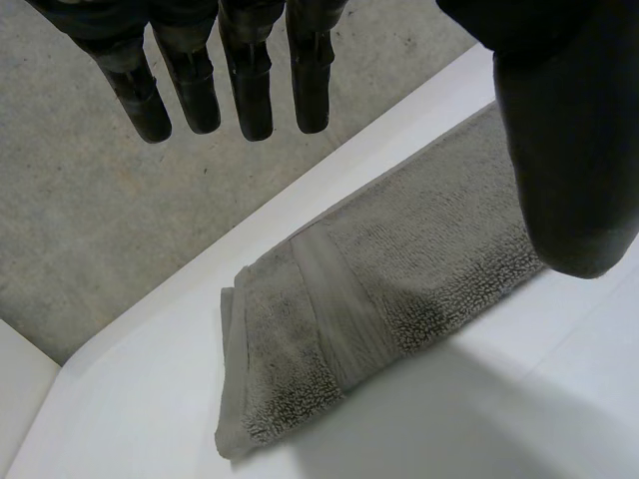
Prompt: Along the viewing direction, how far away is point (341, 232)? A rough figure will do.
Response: 0.32m

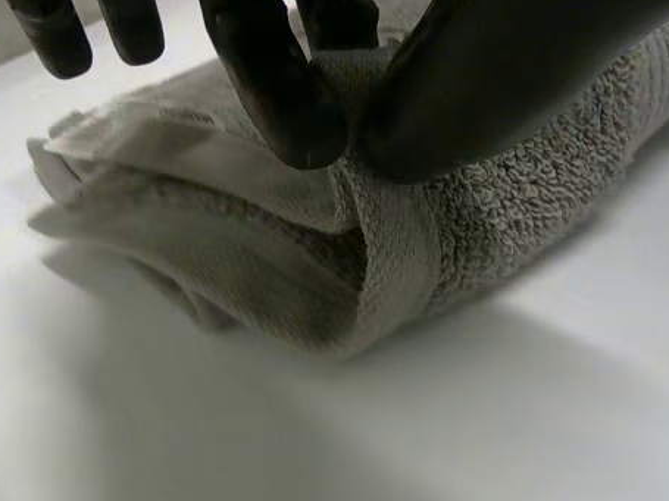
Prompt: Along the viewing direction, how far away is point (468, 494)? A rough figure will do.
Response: 0.14m

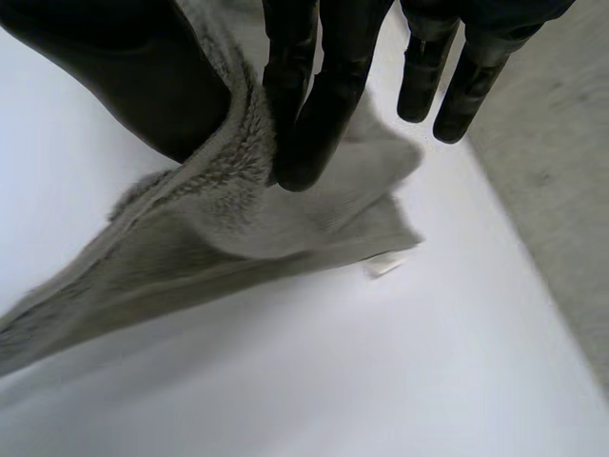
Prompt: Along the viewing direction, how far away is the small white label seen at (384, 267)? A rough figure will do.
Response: 0.39m

